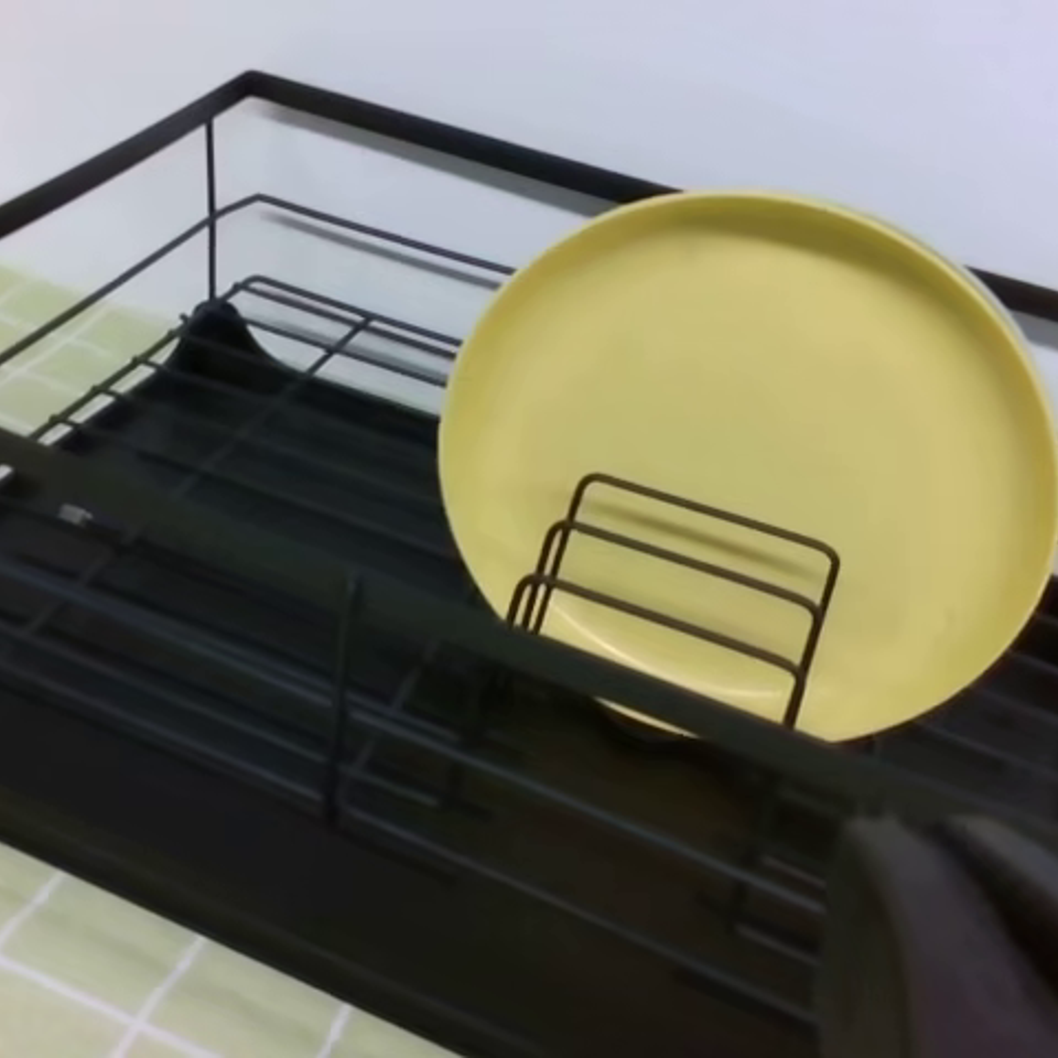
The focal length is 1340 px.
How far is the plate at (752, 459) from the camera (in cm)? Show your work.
Physical size ≈ 18.6 cm
Edges: (470, 337), (1051, 557)
Size in the image = √((1051 − 470)² + (557 − 337)²) = 621 px
Distance = focal length × physical size / size in the image = 1340 × 18.6 / 621 = 40.1 cm
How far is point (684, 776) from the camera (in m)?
0.455
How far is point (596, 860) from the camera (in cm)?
42.0
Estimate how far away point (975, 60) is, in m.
0.493
